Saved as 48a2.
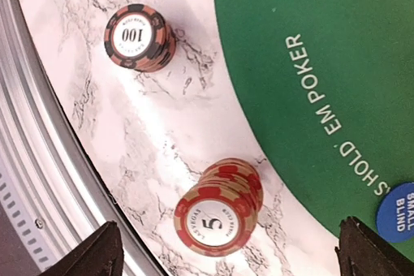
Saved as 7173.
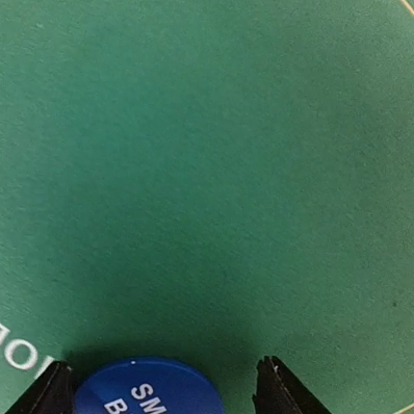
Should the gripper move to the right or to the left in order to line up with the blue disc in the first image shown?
right
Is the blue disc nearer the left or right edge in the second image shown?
left
